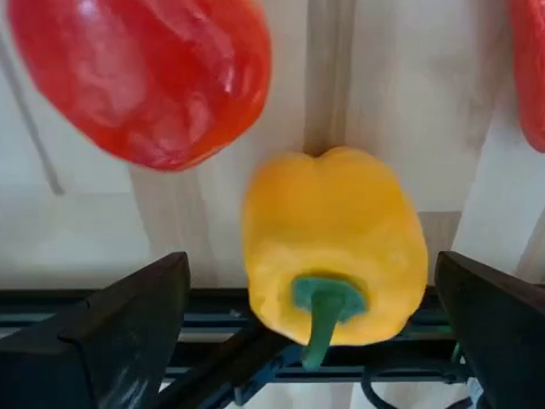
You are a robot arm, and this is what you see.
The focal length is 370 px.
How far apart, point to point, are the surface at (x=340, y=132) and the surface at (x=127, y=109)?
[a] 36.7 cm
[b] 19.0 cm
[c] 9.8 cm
[c]
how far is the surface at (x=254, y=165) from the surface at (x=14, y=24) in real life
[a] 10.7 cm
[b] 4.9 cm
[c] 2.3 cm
[a]
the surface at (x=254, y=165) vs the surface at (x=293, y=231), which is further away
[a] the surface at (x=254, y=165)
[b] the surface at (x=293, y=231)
[a]
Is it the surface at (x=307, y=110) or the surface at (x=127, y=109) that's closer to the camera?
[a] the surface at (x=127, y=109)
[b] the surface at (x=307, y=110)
[a]
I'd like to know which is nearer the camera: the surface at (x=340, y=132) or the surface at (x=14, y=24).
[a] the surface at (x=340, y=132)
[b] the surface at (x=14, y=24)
[b]
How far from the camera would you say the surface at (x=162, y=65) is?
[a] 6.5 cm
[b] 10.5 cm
[b]
